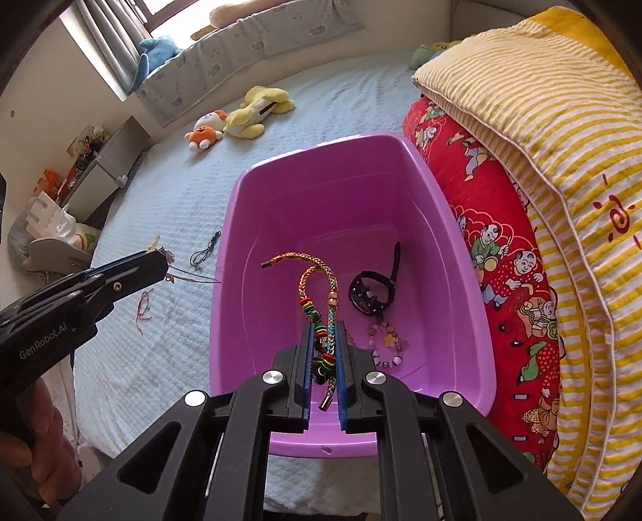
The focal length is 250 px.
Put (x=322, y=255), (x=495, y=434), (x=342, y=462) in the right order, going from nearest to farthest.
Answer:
(x=495, y=434) < (x=342, y=462) < (x=322, y=255)

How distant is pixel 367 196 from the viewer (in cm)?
38.4

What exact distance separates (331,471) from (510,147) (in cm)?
46.5

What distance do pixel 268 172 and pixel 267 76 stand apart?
1.002m

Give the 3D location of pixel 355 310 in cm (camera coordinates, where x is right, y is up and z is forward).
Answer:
(5.2, -5.8, 39.0)

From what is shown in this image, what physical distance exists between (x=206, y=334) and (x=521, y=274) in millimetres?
507

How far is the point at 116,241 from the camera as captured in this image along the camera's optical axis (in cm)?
73.3

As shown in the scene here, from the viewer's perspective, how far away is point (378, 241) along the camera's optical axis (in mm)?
431

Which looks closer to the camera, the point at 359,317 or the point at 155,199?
the point at 359,317

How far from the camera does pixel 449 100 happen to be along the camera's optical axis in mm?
207

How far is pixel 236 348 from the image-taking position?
0.813 ft

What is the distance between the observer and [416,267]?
358mm

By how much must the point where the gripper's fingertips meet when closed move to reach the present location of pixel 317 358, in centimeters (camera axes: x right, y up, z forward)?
(-0.4, -0.3, -1.9)

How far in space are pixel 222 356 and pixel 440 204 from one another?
267 mm

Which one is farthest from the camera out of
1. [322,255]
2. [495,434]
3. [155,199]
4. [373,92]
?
[155,199]

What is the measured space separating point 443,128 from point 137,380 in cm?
81.2

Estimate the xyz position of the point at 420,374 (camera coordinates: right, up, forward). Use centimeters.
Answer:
(14.3, -14.8, 32.2)

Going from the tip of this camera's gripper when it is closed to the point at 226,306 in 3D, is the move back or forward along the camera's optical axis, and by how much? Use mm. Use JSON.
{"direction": "forward", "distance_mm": 122}

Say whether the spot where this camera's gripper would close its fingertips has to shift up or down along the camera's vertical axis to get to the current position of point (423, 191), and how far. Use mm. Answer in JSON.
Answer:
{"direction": "up", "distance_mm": 130}

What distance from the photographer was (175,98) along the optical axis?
0.858 m

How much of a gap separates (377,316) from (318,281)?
0.365ft

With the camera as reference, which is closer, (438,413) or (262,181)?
(438,413)

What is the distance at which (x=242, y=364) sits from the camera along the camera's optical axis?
0.815 feet

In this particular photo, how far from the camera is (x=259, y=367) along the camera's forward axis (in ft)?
0.911

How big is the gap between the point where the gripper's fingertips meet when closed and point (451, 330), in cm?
16.9

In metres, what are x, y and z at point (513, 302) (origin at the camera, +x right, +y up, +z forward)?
(0.161, -0.024, 0.161)

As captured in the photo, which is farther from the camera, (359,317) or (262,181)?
(359,317)
